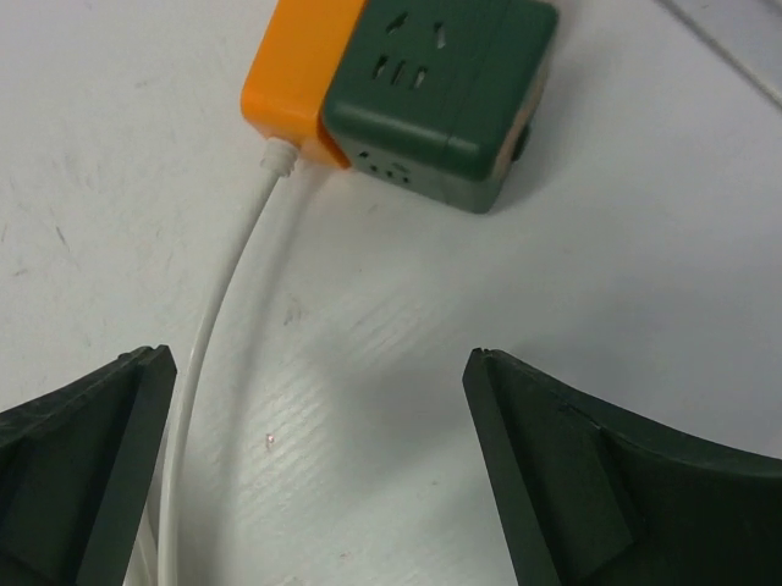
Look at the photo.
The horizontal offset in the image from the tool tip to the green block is four centimetres right.
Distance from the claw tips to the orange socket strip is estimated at ten centimetres.
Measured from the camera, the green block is sixteen centimetres away.
